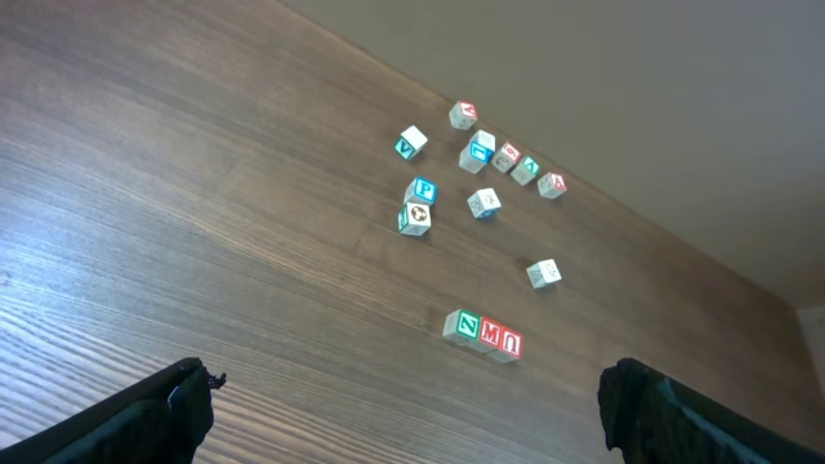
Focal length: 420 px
forward distance from fingertips along the tool axis to the arch-letter cube seen at (414,214) (inches):
15.6
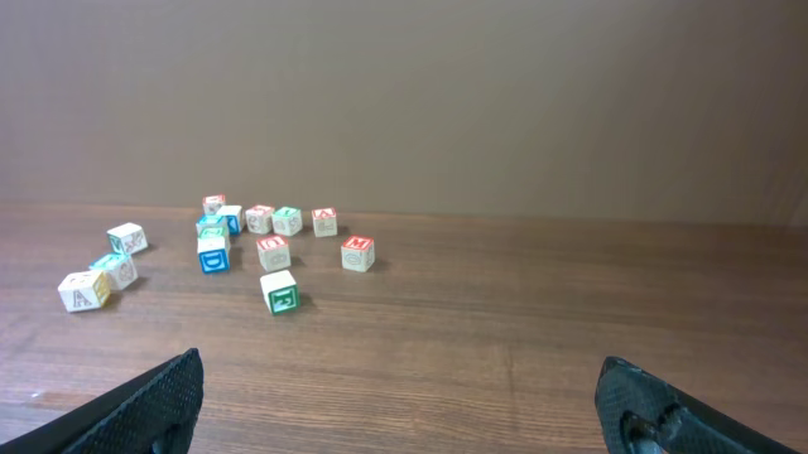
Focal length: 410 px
forward distance from fingertips along the tool axis to the arch-letter cube seen at (279,285) (inches):
10.7
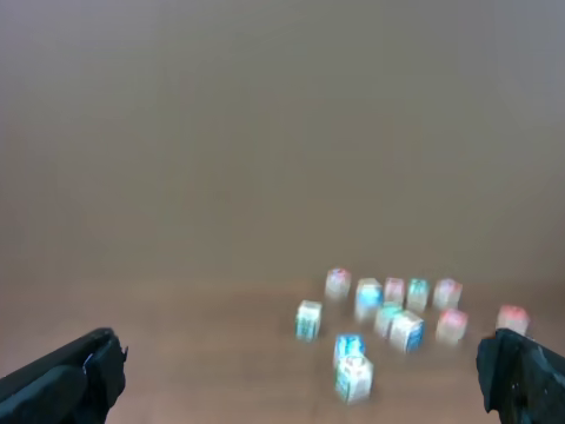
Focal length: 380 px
forward distance from fingertips along the tool axis to the pale cube seen at (352,382) (inches):
8.6
